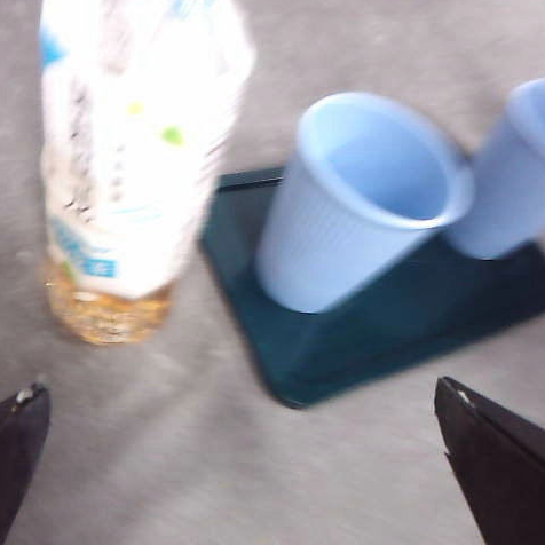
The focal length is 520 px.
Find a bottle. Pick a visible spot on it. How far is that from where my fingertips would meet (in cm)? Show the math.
Where the fingertips would meet: pixel (248, 395), depth ~ 12.3 cm
Bottle: pixel (145, 72), depth ~ 14.2 cm
Ahead = object depth - fingertip depth = 14.2 - 12.3 = 1.9 cm
Right of the fingertips ~ -2.8 cm
Down from the fingertips ~ -8.4 cm
Straight-line distance = sqrt(ahead**2 + right**2 + down**2) = sqrt(1.9**2 + (-2.8)**2 + (-8.4)**2) = 9.1 cm
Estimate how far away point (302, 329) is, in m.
0.309
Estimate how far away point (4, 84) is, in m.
0.346
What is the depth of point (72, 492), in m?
0.233
